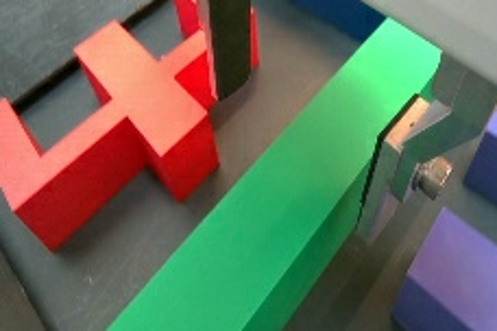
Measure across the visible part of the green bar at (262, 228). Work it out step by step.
Real size ≈ 5.1 cm
Endpoints: (224, 201), (321, 270)
Size in the image = √((321 − 224)² + (270 − 201)²) = 119 px
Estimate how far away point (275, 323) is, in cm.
14.5
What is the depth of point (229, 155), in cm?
20.2
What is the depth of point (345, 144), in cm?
15.1
